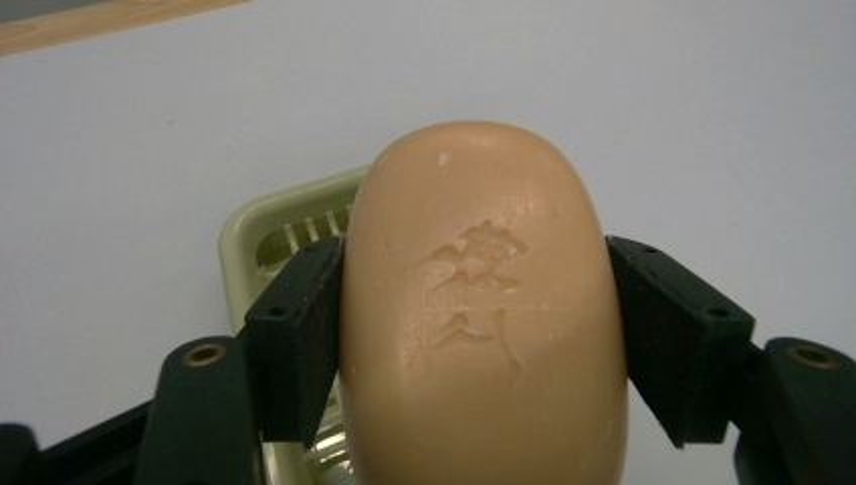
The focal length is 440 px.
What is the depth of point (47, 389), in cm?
16.4
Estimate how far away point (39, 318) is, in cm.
17.7
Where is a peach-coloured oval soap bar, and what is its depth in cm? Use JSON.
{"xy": [483, 348], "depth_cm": 7.1}
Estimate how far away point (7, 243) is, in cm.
19.3
